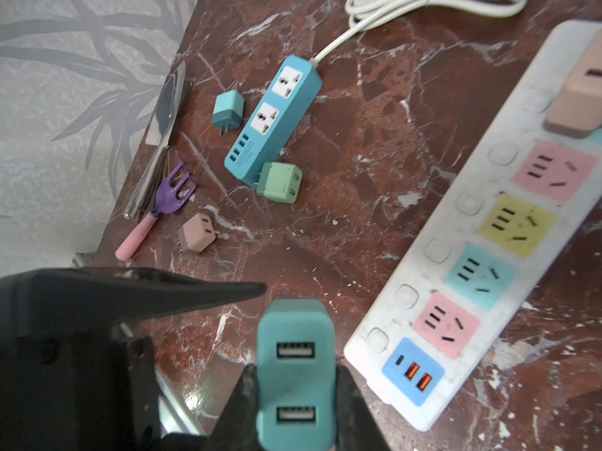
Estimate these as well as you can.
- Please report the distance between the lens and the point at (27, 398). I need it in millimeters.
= 80
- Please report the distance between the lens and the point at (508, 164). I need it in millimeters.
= 203
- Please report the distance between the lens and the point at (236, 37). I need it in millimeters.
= 453
